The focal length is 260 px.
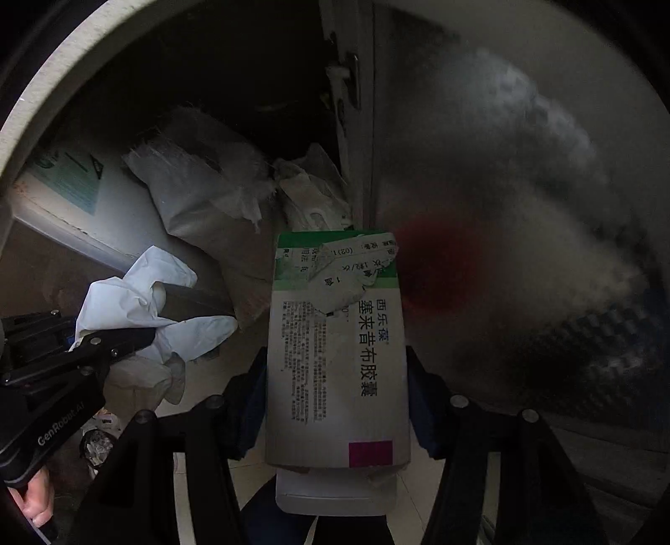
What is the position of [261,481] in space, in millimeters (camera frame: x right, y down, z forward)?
(-246, 634, 623)

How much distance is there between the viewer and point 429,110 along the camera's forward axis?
0.360 feet

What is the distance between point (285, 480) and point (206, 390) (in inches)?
30.61

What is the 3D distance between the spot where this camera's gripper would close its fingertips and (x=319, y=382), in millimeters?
37

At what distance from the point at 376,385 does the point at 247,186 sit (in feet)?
1.15

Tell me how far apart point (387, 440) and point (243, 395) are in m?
0.06

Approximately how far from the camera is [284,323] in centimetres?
10.4

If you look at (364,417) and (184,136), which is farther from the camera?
(184,136)

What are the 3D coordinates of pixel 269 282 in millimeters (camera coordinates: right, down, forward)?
(-163, -8, 608)

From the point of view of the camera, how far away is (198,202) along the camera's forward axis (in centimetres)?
31.6

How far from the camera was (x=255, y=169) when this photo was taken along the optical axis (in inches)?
13.81

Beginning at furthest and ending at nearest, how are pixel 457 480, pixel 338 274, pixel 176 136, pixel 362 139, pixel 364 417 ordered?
pixel 176 136
pixel 362 139
pixel 338 274
pixel 364 417
pixel 457 480

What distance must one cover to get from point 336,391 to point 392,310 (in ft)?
0.13

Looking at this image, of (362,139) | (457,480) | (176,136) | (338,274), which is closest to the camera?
(457,480)

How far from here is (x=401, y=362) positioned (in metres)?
0.10

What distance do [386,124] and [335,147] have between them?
0.26m

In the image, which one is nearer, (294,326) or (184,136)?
(294,326)

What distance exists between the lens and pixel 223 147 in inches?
12.59

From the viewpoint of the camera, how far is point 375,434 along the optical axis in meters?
0.08

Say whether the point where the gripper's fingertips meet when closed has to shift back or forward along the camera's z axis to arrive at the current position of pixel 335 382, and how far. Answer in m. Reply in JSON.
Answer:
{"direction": "back", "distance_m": 0.037}

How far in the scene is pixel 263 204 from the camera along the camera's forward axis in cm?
38.7

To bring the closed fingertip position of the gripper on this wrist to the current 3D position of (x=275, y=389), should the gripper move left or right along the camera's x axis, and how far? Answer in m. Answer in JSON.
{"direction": "left", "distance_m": 0.025}

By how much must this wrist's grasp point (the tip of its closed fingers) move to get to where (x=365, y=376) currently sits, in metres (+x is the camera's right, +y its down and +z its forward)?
(0.010, -0.002, -0.036)

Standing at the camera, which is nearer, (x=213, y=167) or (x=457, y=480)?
(x=457, y=480)

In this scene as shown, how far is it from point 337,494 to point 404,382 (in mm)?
63

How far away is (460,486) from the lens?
4.1cm

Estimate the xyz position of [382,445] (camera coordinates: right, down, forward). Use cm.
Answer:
(1.7, 5.9, 8.1)
